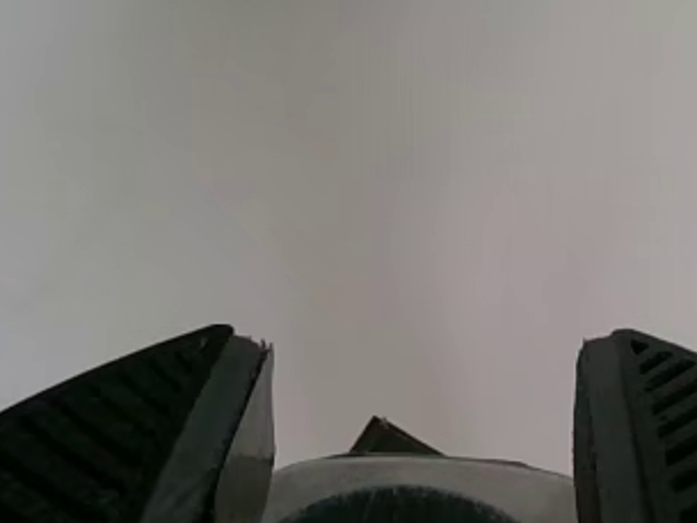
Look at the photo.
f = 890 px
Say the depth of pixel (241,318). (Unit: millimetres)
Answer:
approx. 318 mm
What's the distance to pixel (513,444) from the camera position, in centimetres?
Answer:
approx. 29.5 cm
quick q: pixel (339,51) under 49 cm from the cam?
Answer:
yes
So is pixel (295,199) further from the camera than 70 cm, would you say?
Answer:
no
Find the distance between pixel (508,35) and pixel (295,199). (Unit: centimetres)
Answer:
approx. 10.7 cm
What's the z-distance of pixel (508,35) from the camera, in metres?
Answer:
approx. 0.348 m
